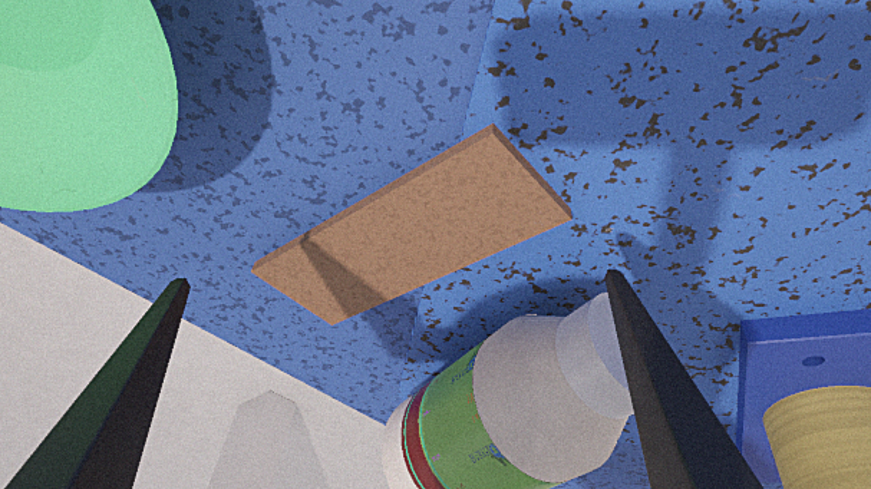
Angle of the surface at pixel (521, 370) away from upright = 12 deg
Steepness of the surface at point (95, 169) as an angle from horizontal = 45 deg
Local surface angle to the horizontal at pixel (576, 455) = 28 deg
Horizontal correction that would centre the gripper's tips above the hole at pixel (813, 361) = 13 cm
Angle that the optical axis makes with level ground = 41 deg
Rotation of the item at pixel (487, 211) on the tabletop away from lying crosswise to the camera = 40 deg
